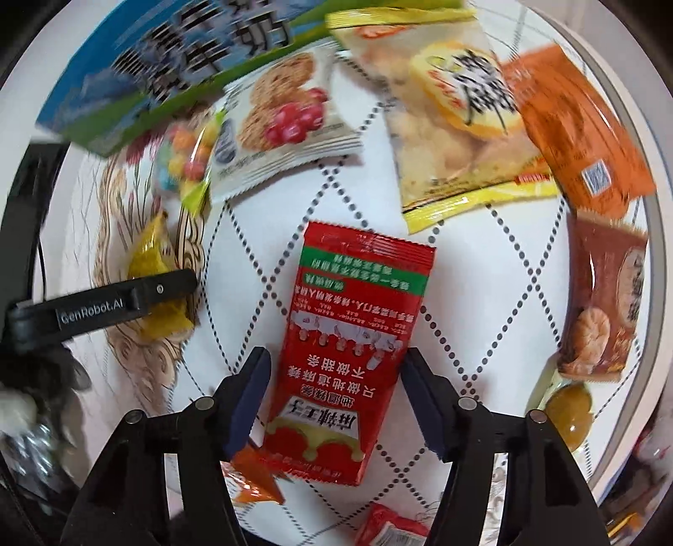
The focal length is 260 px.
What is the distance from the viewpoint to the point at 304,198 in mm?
120

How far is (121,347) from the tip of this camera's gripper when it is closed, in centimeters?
18.9

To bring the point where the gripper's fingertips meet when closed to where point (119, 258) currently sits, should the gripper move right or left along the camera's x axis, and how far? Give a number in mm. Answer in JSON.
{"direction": "left", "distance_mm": 174}

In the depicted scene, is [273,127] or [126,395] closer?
[273,127]

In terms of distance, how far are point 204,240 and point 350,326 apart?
98mm

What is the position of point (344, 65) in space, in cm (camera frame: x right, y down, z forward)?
(0.5, -12.3, 10.7)

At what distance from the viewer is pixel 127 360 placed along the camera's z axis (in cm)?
16.4

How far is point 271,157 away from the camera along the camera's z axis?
0.371 ft

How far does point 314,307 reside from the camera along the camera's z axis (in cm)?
11.3

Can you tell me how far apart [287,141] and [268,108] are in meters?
0.026

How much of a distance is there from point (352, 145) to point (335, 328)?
0.268ft

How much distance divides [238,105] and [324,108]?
0.059m

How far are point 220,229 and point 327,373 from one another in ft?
0.316

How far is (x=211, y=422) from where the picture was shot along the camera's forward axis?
0.209 feet

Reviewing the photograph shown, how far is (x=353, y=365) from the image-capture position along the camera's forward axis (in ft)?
0.357

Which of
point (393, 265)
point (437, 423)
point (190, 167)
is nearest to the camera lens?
point (437, 423)

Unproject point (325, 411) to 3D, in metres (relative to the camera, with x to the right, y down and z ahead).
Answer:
(-0.005, 0.060, 0.113)

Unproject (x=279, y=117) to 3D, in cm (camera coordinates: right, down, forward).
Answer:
(-2.7, -8.1, 10.5)

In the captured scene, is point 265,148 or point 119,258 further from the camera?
point 119,258

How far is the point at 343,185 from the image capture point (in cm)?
11.4

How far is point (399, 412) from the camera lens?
0.112 m

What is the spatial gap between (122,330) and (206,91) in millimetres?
199

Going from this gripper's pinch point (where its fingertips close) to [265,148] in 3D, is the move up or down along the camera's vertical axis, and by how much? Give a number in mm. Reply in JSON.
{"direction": "up", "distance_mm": 103}

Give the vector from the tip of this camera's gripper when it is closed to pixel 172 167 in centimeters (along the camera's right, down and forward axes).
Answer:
(-10.8, -11.3, 0.5)

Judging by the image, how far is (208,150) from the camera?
5.10 inches

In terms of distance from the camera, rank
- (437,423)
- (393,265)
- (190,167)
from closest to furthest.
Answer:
1. (437,423)
2. (393,265)
3. (190,167)

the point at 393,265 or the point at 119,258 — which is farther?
the point at 119,258
